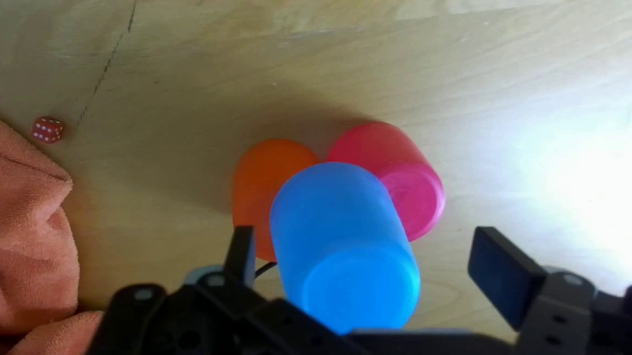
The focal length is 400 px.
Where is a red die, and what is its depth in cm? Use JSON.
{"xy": [47, 129], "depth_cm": 29.5}
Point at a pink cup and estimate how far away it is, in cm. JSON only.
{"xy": [416, 188], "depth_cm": 24.0}
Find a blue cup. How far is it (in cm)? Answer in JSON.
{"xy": [348, 240], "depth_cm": 16.4}
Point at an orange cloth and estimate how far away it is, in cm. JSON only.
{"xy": [3, 219], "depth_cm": 28.9}
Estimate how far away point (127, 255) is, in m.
0.347
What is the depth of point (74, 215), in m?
0.334
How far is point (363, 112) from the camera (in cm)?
30.9
